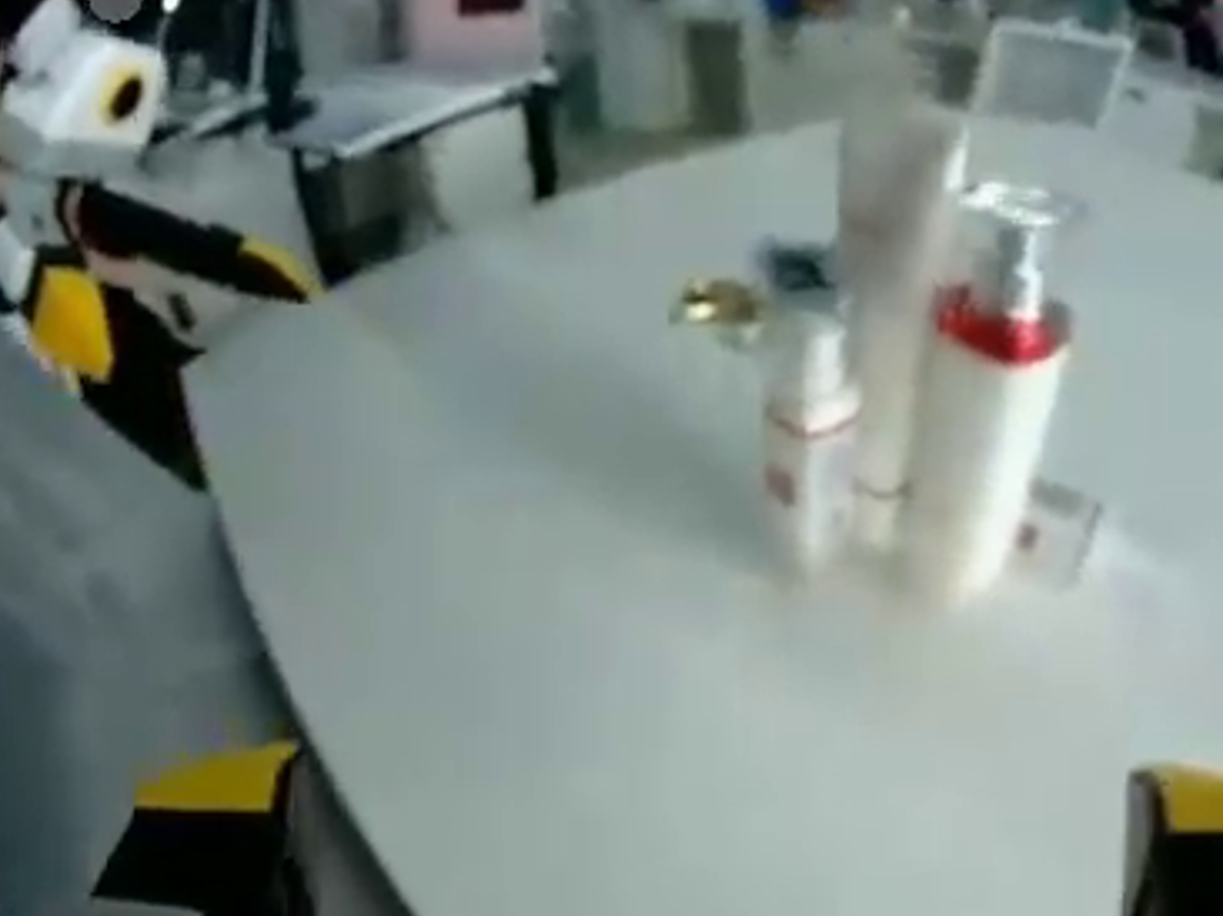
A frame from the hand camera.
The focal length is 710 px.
Check whether the width of the smaller white bottle at (813,402) is under 2in. (yes/no) Answer: Yes
